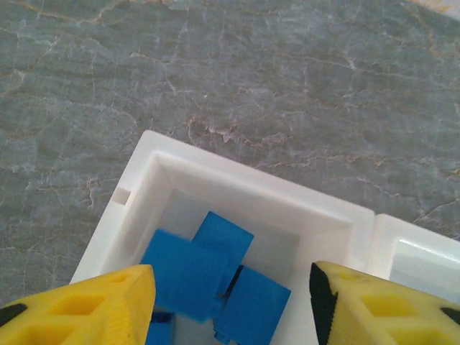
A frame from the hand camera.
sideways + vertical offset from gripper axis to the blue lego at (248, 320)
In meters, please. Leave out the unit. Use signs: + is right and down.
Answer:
(0.010, 0.071)
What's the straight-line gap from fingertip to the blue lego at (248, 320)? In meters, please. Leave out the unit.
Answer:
0.081
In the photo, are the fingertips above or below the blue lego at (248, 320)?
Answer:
above
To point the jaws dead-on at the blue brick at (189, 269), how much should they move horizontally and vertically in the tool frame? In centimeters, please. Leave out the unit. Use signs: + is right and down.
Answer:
(-2.0, 3.3)
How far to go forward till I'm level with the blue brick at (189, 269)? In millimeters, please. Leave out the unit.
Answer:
36
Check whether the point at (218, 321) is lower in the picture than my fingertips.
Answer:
yes
